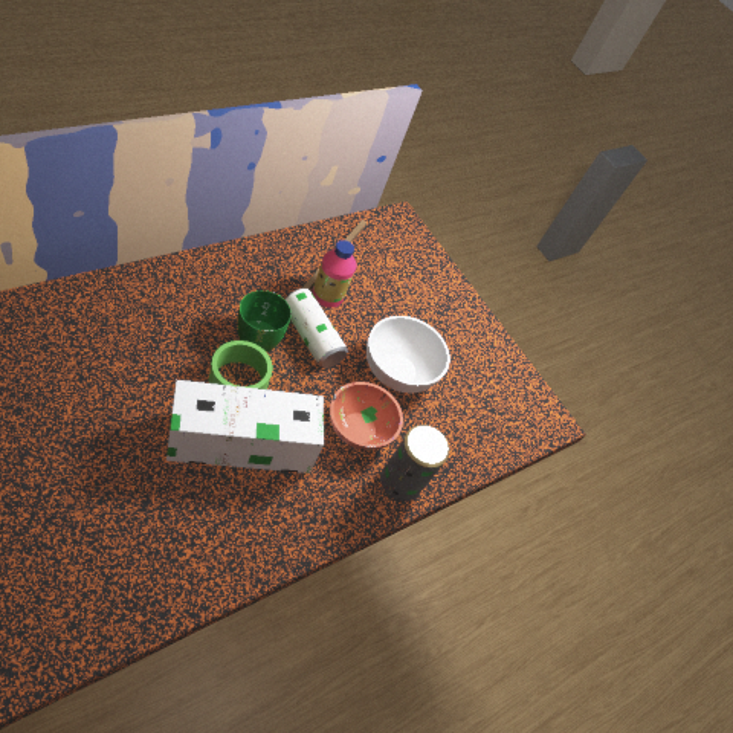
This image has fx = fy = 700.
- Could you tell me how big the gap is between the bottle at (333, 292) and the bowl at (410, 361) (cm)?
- About 9.0 centimeters
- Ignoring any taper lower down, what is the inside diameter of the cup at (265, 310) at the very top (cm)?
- About 7.9 centimeters
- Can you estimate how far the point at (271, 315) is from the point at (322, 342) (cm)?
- About 10.7 centimeters
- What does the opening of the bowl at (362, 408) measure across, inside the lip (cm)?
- About 10.5 centimeters
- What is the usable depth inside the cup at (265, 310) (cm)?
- About 6.7 centimeters
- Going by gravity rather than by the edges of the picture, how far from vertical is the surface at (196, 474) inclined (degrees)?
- About 90°
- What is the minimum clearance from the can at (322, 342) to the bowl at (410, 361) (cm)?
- About 3.1 centimeters
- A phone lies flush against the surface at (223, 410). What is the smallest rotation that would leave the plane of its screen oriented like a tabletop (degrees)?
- About 0°
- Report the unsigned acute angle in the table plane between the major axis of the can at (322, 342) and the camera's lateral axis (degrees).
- About 58°
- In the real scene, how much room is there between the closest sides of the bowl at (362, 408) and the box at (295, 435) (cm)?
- About 2.1 centimeters
